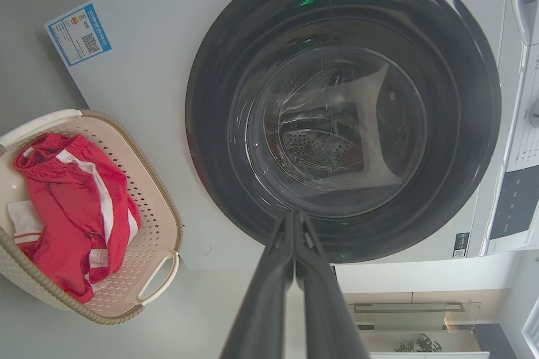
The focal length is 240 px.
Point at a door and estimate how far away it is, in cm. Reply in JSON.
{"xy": [209, 149], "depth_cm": 37.2}
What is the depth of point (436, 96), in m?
0.31
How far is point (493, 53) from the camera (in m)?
0.28
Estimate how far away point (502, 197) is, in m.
0.38
